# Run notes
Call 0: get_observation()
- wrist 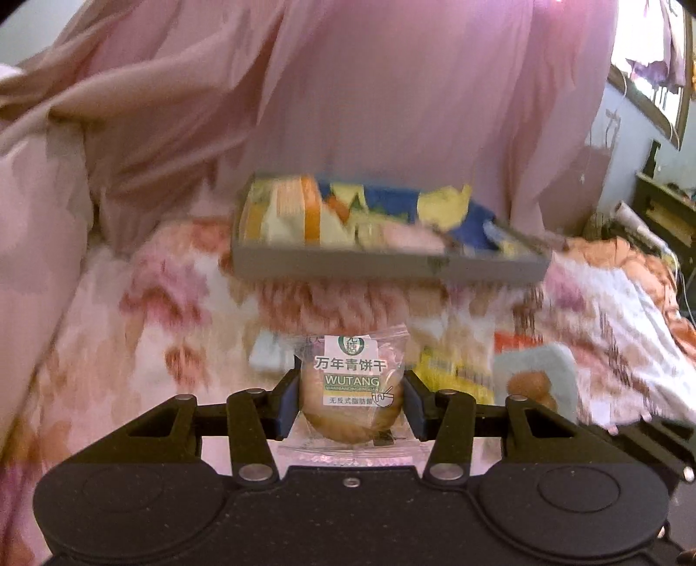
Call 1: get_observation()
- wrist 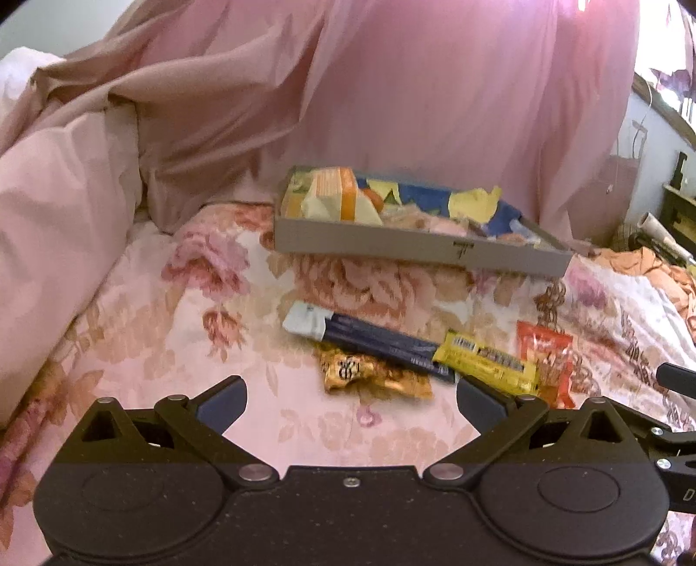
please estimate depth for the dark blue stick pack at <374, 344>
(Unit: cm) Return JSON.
{"result_cm": 29.3}
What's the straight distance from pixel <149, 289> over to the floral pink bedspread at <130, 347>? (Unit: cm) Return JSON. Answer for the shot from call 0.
{"result_cm": 6.1}
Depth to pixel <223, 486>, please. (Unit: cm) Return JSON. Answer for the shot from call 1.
{"result_cm": 5.4}
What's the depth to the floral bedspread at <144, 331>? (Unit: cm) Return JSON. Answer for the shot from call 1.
{"result_cm": 27.5}
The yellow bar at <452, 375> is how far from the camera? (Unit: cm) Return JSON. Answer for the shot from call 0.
{"result_cm": 29.2}
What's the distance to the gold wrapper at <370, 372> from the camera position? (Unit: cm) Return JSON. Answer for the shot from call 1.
{"result_cm": 26.9}
